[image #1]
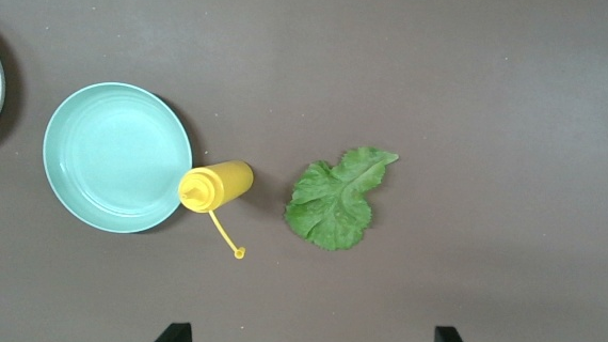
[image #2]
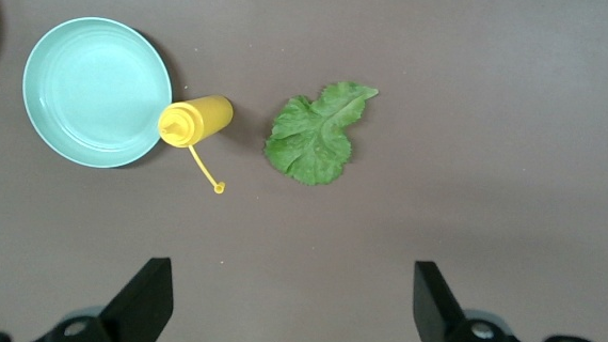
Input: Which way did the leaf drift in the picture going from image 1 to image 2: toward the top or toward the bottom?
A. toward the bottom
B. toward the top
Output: B. toward the top
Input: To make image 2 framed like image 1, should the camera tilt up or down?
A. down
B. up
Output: B. up
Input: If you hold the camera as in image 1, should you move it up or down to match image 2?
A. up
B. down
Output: B. down
